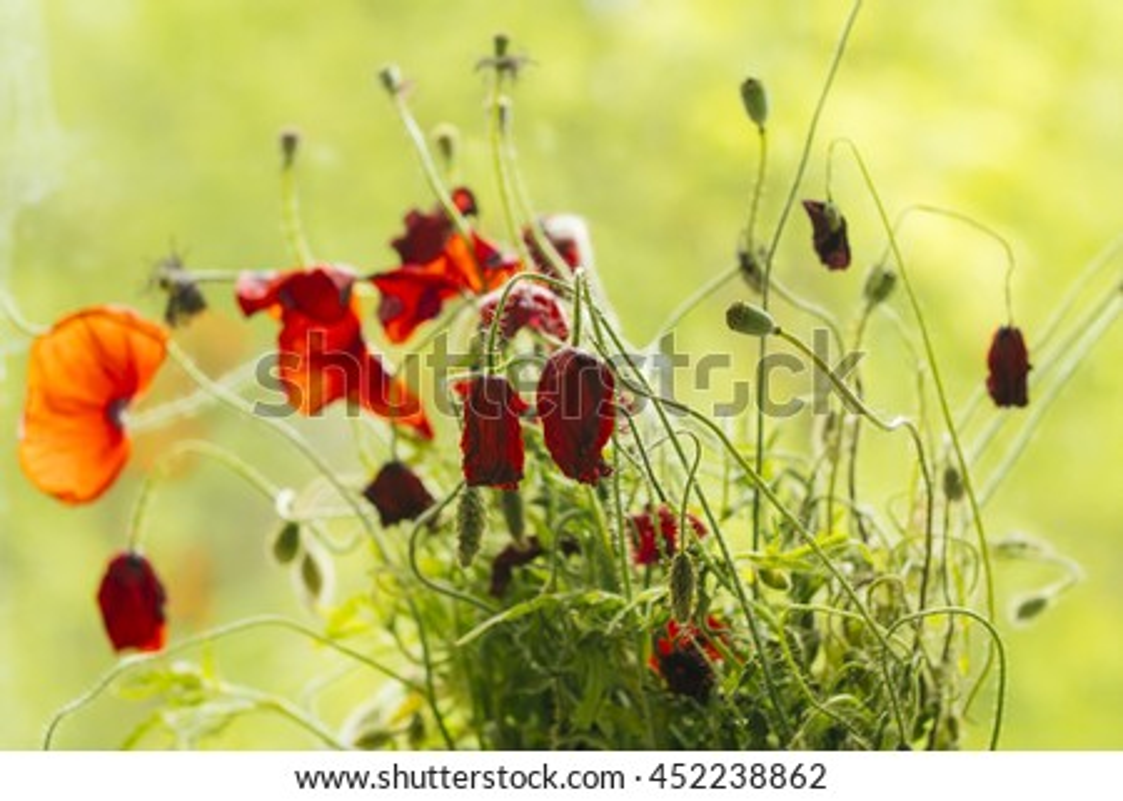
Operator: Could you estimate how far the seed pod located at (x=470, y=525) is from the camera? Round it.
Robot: around 0.76 m
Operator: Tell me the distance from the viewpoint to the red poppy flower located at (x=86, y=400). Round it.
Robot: around 0.87 m
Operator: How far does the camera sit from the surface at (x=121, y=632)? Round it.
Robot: around 0.87 m
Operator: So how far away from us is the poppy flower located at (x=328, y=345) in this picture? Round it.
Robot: around 0.85 m
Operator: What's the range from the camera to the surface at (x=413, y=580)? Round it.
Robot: around 0.86 m
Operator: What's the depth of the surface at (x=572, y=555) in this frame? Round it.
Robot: around 0.84 m
